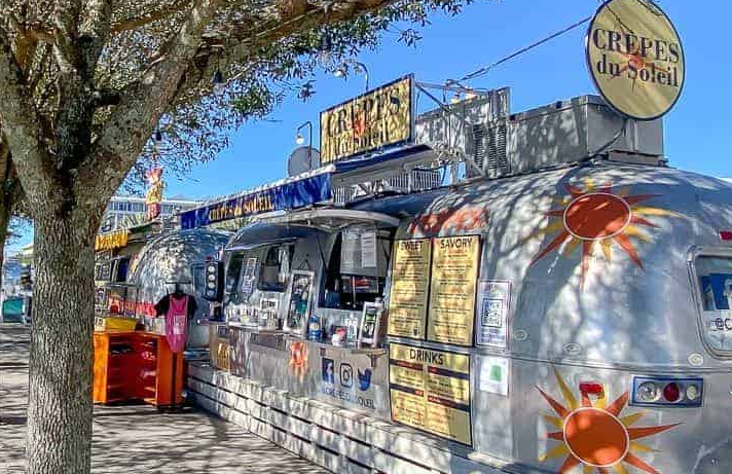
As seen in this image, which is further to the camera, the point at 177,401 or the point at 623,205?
the point at 177,401

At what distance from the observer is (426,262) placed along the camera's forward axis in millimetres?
7061

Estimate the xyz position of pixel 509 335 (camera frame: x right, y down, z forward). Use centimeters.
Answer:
(103, 71, 589)

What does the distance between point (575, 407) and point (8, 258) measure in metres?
47.2

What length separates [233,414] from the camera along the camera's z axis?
10.9 m

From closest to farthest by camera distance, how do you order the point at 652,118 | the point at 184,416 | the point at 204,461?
the point at 652,118, the point at 204,461, the point at 184,416

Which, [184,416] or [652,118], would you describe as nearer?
[652,118]

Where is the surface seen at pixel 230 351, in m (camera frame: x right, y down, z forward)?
(-1.87, 1.58, 11.32)

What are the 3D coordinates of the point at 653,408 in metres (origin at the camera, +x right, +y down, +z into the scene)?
(1.75, 1.05, 4.98)

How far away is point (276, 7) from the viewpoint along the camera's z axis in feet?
18.4

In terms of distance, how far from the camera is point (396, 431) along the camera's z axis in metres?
7.01

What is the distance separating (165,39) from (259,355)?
15.1 ft

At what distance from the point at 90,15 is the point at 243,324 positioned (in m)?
6.26

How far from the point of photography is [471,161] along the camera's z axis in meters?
7.80

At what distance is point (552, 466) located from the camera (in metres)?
5.46

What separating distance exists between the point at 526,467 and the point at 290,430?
13.2ft

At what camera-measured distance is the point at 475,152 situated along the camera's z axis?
7875 millimetres

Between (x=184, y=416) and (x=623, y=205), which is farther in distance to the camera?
(x=184, y=416)

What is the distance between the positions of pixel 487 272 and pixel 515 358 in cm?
76

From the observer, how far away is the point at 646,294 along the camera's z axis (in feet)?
17.0

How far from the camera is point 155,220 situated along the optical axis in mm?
18762

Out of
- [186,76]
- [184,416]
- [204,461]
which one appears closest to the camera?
[186,76]

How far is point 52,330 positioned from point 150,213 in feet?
54.8
